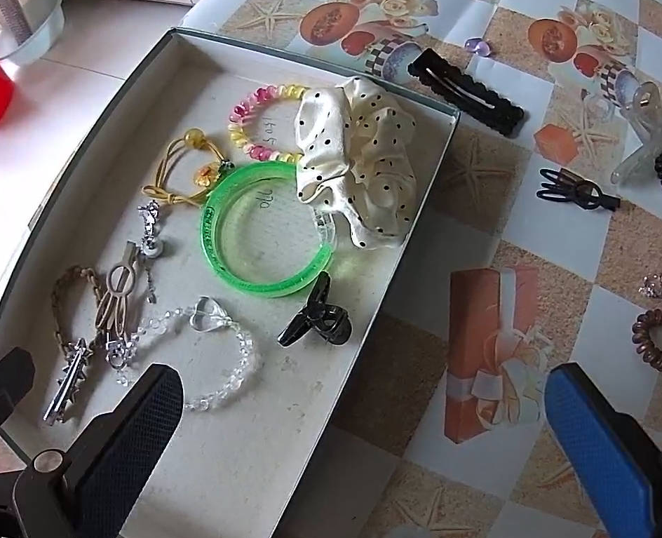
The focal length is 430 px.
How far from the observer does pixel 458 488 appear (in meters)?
0.199

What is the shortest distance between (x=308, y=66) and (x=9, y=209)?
3.845 feet

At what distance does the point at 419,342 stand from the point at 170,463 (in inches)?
6.10

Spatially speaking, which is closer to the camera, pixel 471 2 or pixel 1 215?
pixel 471 2

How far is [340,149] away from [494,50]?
17.6cm

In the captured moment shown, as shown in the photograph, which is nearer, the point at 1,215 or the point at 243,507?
the point at 243,507

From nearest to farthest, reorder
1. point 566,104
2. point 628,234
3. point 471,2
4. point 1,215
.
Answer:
1. point 628,234
2. point 566,104
3. point 471,2
4. point 1,215

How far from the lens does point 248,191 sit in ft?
0.817

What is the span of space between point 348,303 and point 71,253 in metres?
0.186

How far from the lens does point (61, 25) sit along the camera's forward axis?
3.709 feet

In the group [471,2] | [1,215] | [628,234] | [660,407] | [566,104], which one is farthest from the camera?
[1,215]

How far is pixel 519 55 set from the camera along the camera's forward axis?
0.267m

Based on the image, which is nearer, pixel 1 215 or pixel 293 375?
pixel 293 375

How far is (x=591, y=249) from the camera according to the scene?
0.734ft

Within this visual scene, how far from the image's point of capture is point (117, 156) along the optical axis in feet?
0.874

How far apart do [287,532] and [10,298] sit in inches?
8.53

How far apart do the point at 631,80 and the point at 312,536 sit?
384 mm

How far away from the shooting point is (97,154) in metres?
0.250

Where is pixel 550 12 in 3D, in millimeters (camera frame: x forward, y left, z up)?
(278, -179, 212)

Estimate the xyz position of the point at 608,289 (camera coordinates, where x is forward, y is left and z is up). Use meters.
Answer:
(0.216, -0.162, -0.014)

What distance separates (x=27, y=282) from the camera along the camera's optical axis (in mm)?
230

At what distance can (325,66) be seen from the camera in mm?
236

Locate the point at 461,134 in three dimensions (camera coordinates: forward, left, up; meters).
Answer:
(0.254, -0.082, 0.085)
